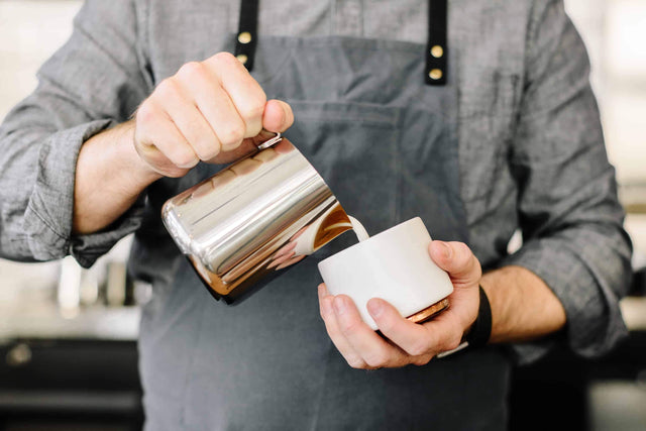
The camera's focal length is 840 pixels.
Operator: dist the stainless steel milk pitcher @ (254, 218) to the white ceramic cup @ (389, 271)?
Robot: They're about 9.4 centimeters apart.
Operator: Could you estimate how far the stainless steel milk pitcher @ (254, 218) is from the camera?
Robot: About 54.9 centimeters.
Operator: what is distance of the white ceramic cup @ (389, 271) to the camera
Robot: Around 54.6 centimeters.
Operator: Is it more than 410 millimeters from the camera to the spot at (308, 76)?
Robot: Yes
